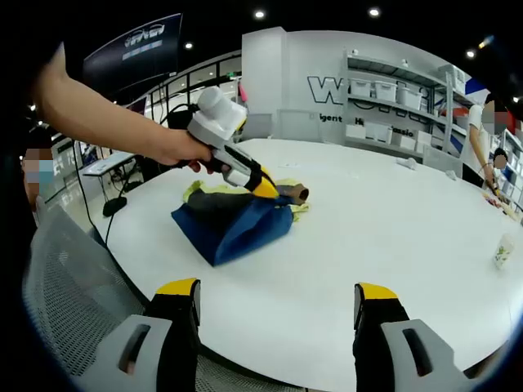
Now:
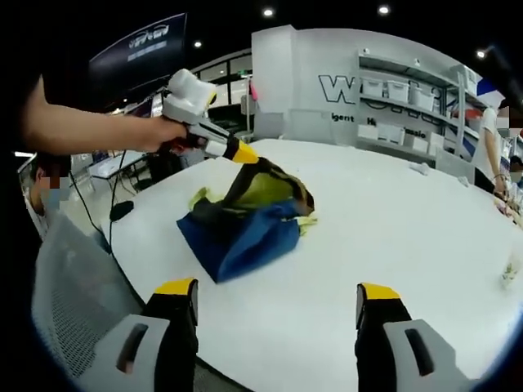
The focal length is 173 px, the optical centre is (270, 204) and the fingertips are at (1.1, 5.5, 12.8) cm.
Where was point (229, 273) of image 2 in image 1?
[225, 256]
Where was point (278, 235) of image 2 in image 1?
[272, 220]
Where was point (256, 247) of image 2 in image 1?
[251, 231]
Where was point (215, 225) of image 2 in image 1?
[210, 214]
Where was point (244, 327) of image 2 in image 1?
[243, 312]
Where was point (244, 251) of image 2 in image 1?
[240, 235]
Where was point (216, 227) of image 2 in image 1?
[211, 216]
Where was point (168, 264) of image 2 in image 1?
[164, 253]
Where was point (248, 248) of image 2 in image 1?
[243, 232]
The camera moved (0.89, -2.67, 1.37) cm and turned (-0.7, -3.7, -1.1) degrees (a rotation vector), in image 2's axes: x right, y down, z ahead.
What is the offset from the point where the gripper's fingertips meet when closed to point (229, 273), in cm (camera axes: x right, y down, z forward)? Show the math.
Match in image 1: (225, 256)
Lens distortion: too large to triangulate
Depth by eye ≈ 23.7 cm
Right of the camera ≈ -6.2 cm
Down from the camera ≈ 10.3 cm
From the fingertips = (right, down, depth) - fingertips = (-6.2, 10.3, 23.7) - (1.1, 5.5, 12.8) = (-7.3, 4.8, 10.9) cm
If I closed now, would that point be between the fingertips? no
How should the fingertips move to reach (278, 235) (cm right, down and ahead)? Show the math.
Match in image 1: (272, 220)
Lens distortion: small
Corrected for the turn = (272, 220) rotated by (0.7, 3.7, 1.1) degrees = (283, 218)
Shift in y = 218 - 235 = -17 px
Pixels from centre = 218 - 204 = 14 px
Depth = (focal length · move down - pixels from centre · move ahead) / shift = (173 · (-2.67) - 14 · 1.37) / (-17) = (-461.91 - 19.18) / (-17) = -481.09 / (-17) = 28.3 cm
Right of the camera ≈ 1.2 cm
Down from the camera ≈ 5.2 cm
From the fingertips = (right, down, depth) - fingertips = (1.2, 5.2, 28.3) - (1.1, 5.5, 12.8) = (0.1, -0.3, 15.5) cm
If I closed now, would that point be between the fingertips? no
